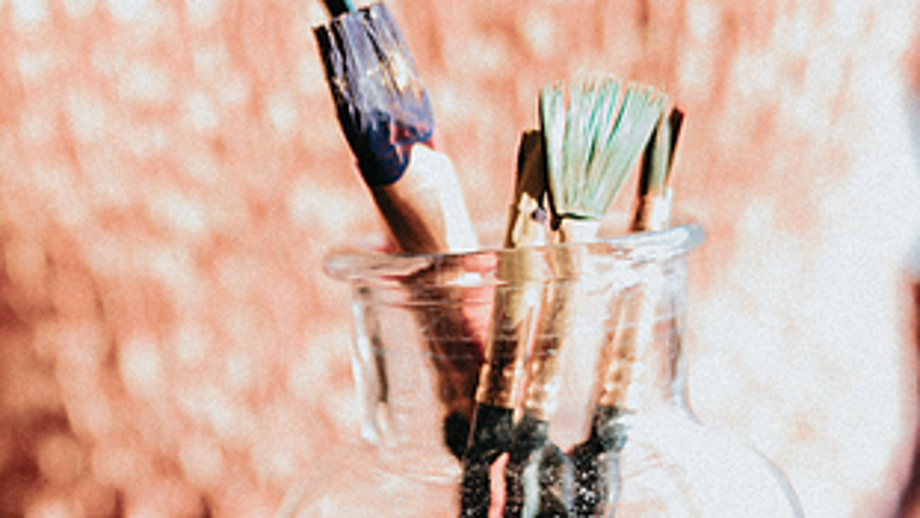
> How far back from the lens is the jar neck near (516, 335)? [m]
about 0.249 meters
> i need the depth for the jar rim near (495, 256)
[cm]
about 24.8 centimeters
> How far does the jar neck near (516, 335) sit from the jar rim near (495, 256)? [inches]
about 0.5 inches
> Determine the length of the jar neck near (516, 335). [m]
about 0.050 meters
